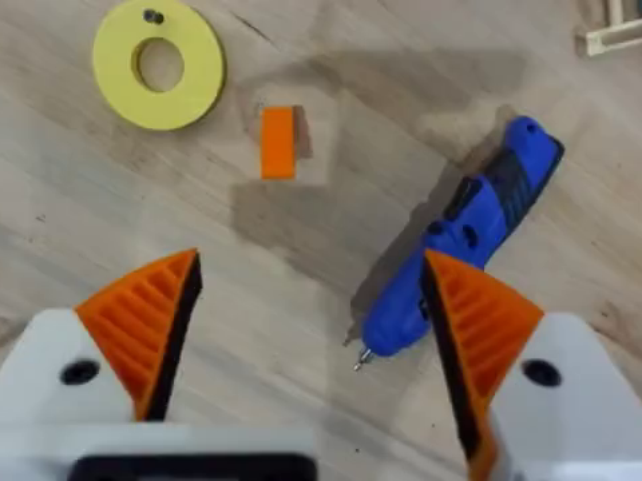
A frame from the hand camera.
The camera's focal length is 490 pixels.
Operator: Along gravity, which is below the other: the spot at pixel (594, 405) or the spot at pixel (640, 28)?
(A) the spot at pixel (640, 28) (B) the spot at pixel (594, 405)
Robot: A
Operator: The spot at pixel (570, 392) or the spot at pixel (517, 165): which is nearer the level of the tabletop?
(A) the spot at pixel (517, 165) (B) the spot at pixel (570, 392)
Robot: A
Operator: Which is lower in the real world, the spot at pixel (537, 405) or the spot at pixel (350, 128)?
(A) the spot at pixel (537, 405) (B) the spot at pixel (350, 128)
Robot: B
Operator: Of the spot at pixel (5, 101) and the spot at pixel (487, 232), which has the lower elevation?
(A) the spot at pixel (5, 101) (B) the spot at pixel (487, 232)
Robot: A
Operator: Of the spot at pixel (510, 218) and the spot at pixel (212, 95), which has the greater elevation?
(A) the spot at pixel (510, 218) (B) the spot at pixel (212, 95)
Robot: A
